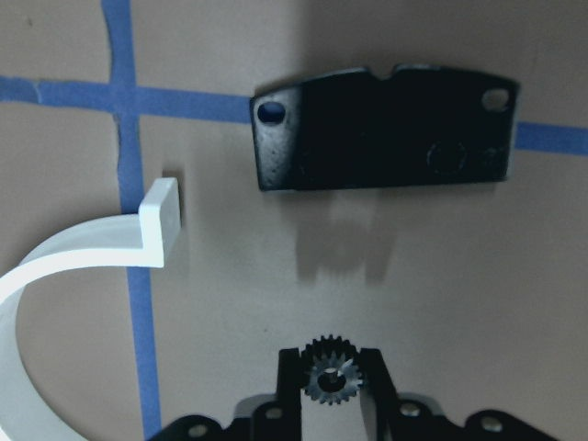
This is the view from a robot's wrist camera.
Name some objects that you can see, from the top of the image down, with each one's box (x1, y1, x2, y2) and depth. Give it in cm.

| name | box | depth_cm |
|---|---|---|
| black metal plate | [251, 65, 519, 190] | 14.4 |
| white curved plastic part | [0, 178, 180, 441] | 14.9 |

